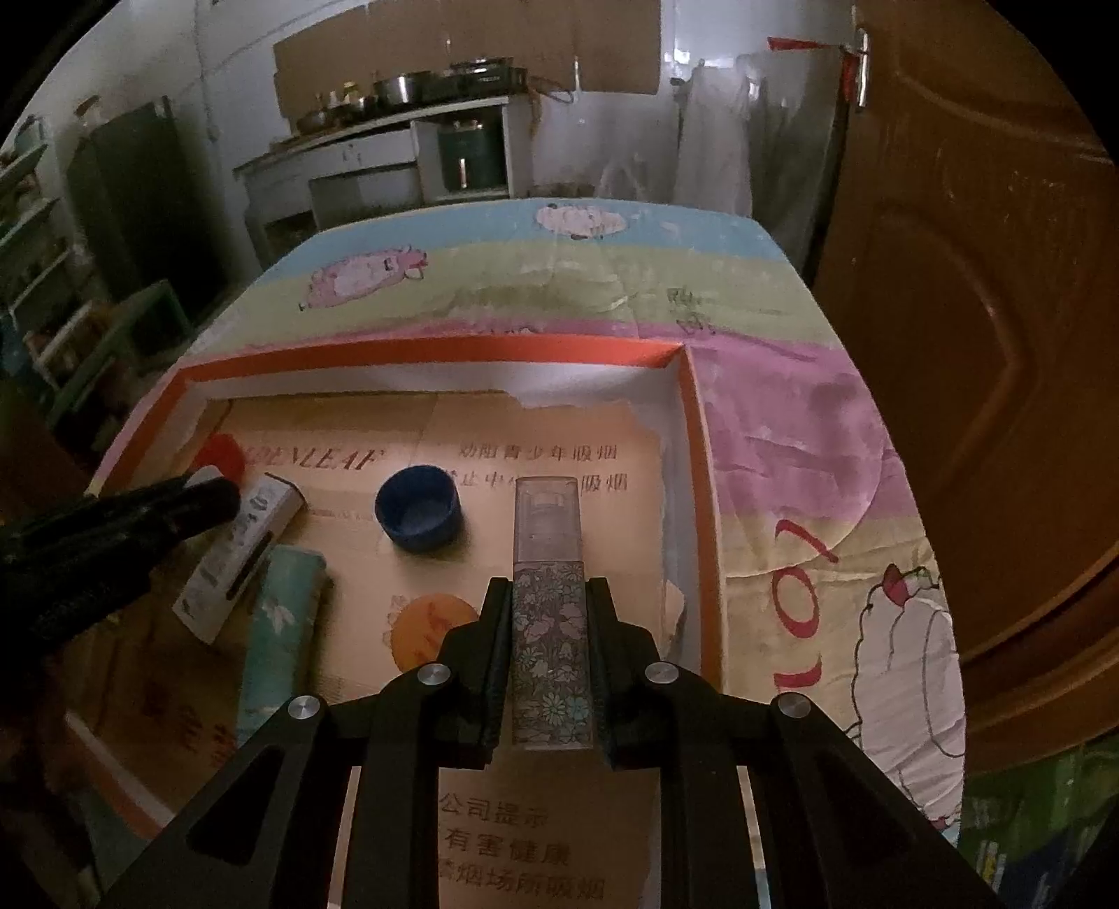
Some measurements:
Operator: Which side edge of the image does the floral spray bottle @ <550, 630> fail to be nearer to than the teal tube, left or right?
Robot: Left.
Operator: In this photo, which way should my eyes move to go from the floral spray bottle @ <550, 630> to the teal tube, right or left?
Robot: Left.
